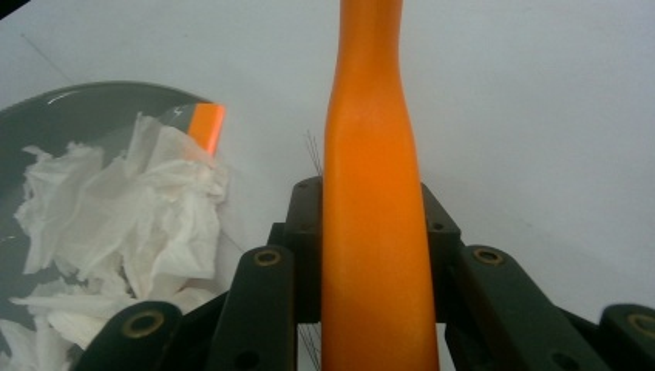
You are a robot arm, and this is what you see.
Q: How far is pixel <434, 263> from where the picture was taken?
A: It's roughly 0.080 meters from the lens.
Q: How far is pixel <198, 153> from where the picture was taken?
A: It's roughly 0.185 meters from the lens.
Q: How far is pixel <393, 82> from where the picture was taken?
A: It's roughly 0.093 meters from the lens.
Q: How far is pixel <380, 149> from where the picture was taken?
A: It's roughly 0.083 meters from the lens.
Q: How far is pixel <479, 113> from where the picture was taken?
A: It's roughly 0.169 meters from the lens.
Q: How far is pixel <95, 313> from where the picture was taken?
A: It's roughly 0.149 meters from the lens.
